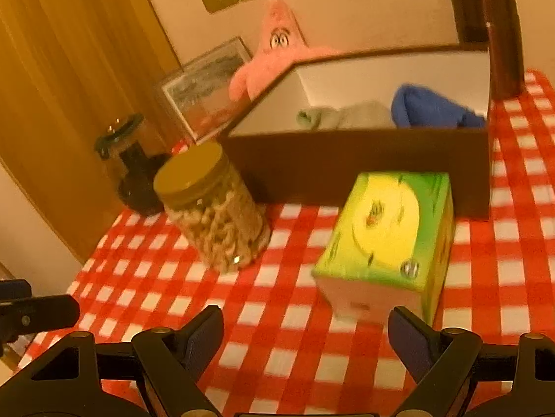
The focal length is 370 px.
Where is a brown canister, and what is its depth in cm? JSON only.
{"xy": [207, 200], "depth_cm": 39.9}
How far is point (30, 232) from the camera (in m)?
0.61
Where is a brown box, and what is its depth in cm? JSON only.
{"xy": [286, 163], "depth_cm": 44.9}
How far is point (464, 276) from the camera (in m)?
0.34
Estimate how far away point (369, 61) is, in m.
0.55
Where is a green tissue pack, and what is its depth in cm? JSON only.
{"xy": [384, 258], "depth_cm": 28.7}
